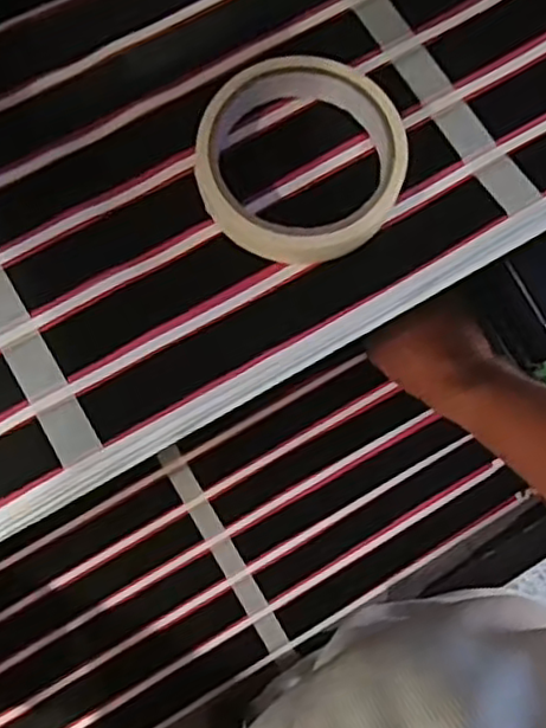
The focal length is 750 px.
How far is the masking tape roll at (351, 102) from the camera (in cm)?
34.2
